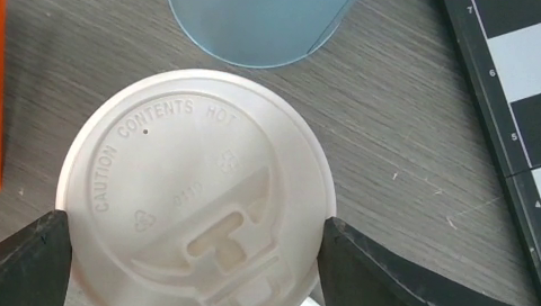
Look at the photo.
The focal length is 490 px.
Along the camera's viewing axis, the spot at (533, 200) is 27 cm out.
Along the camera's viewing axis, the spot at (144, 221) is 14 cm out.
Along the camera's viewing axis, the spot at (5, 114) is 26 cm out.
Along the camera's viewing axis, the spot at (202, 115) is 15 cm out.
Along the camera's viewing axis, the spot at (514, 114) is 27 cm out.
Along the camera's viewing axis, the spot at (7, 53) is 26 cm out.
